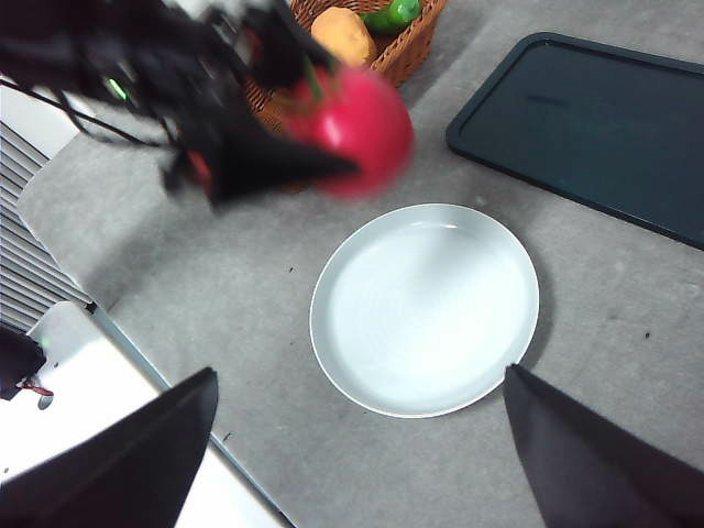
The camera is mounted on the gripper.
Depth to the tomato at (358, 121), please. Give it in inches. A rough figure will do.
I'd estimate 11 inches.
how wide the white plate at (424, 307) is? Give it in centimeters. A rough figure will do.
Approximately 18 centimeters.
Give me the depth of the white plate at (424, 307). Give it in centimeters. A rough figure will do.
Approximately 40 centimeters.
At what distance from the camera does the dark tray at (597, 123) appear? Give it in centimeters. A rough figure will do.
Depth: 43 centimeters.
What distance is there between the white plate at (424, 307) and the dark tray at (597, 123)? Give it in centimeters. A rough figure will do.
They're about 22 centimeters apart.
